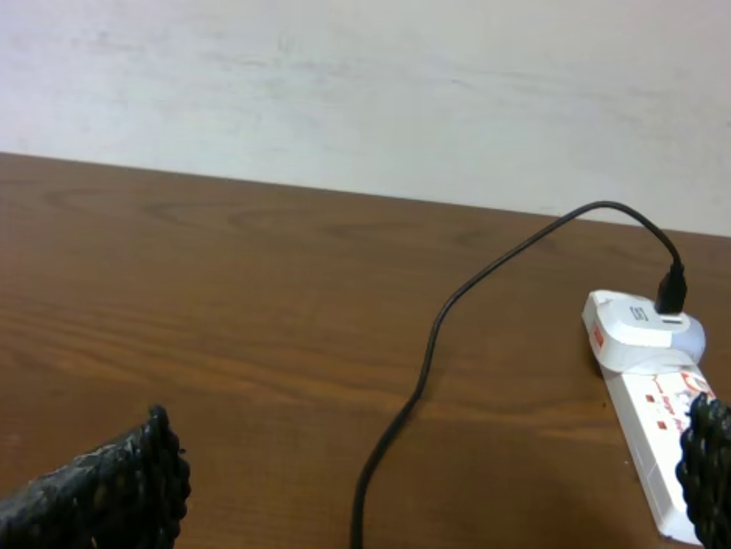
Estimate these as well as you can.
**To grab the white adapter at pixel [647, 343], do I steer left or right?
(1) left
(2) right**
2

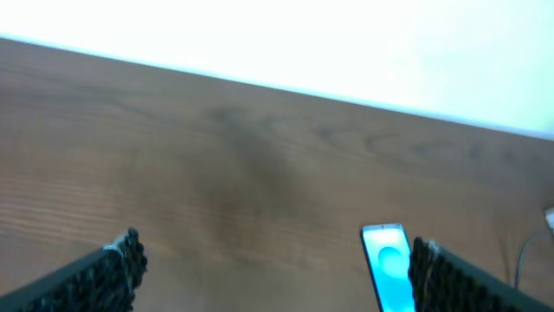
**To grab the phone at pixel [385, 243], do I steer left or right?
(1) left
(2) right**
2

